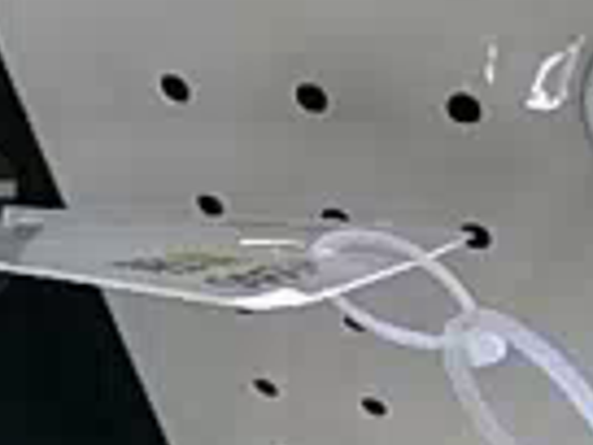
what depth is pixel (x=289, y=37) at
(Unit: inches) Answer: Approx. 6.6 in.
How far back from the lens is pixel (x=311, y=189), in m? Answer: Approx. 0.189 m.
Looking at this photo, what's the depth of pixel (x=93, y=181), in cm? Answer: Approx. 21.2 cm.
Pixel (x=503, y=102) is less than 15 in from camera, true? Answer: Yes.
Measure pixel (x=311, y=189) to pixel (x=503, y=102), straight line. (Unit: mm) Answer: Approx. 46 mm.
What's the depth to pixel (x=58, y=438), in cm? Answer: Approx. 32.4 cm.
